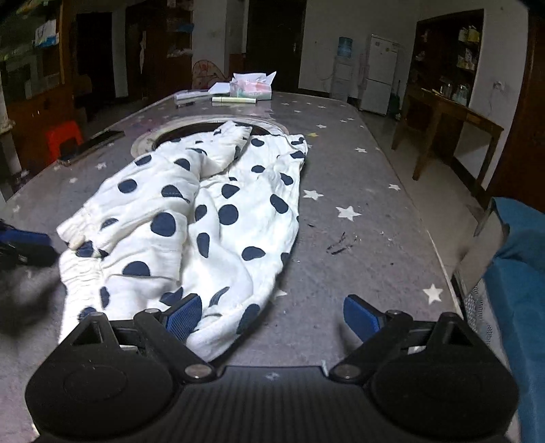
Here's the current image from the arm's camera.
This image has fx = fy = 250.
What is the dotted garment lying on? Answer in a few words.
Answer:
a grey table with star shapes
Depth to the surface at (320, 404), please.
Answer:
That's 45 millimetres.
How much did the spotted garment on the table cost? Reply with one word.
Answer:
Unknown
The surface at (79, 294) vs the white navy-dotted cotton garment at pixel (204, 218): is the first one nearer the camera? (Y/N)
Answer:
Y
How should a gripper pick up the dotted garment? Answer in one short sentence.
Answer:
Pinch a raised fold of the fabric gently and lift it slowly.
